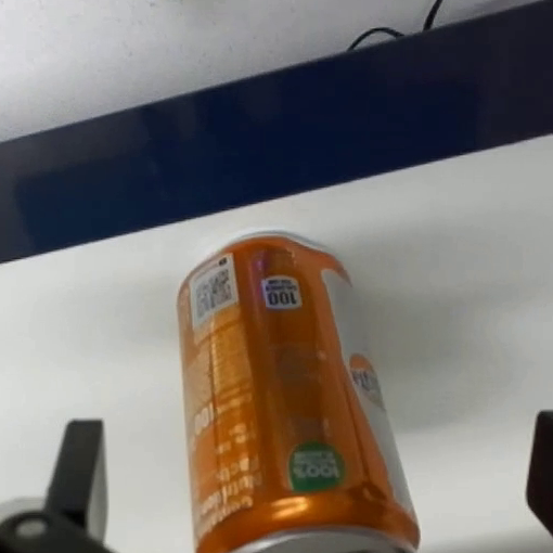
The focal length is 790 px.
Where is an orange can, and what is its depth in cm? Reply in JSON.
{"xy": [286, 398], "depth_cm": 20.8}
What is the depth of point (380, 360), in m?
0.29
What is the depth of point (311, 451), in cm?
19.8
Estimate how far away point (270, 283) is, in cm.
23.4
